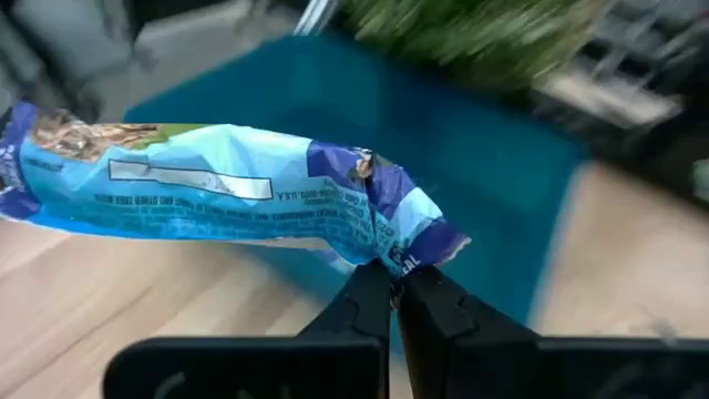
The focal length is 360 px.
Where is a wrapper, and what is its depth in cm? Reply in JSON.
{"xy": [166, 182], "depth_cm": 9.6}
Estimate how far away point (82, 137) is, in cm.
9.7
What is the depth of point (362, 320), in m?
0.06
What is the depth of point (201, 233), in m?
0.10
